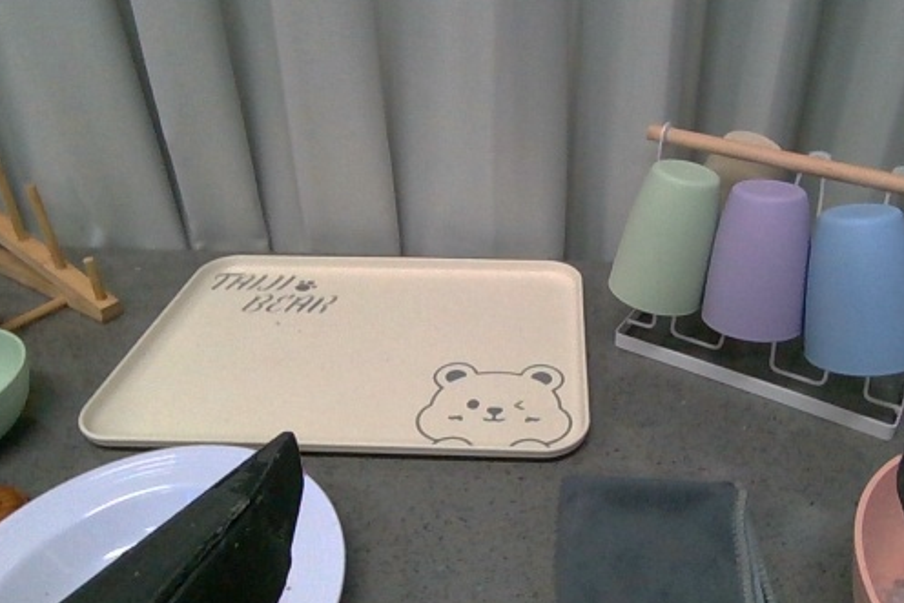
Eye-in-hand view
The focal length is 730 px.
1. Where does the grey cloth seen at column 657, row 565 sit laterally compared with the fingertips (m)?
0.069 meters to the right
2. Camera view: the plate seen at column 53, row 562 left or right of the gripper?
left
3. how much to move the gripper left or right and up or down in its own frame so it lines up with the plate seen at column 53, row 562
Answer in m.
0.279 meters to the left, 0.273 meters down
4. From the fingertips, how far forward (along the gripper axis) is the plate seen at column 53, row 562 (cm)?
20.1 centimeters
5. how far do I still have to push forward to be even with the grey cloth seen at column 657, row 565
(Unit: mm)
214 millimeters
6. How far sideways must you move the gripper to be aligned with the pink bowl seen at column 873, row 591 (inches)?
5.8 inches to the right
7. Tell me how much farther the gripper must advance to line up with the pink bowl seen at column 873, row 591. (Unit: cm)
13.4 centimeters
